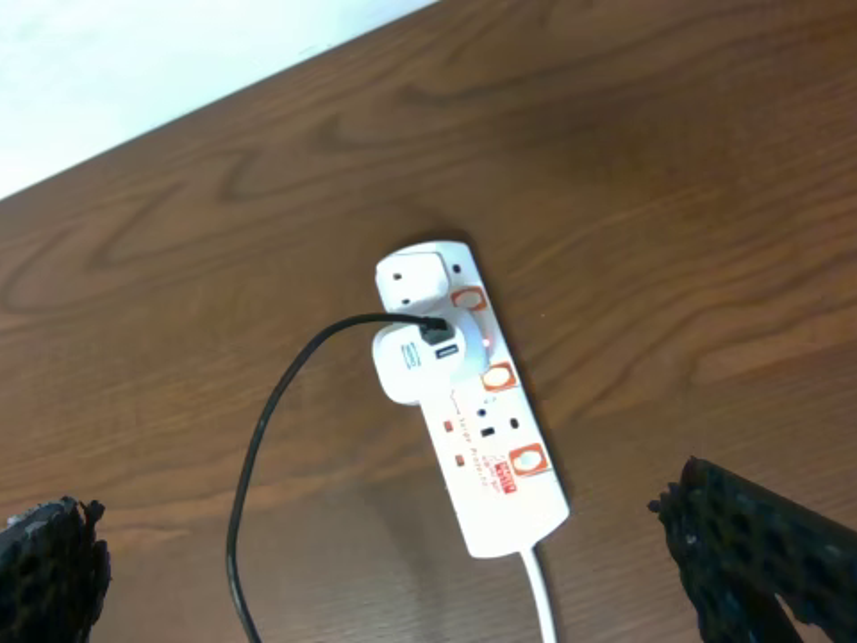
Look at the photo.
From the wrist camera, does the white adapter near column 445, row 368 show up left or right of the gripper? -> right
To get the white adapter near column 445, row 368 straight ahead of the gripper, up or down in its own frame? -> down
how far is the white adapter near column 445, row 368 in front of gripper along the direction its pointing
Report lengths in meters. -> 0.232
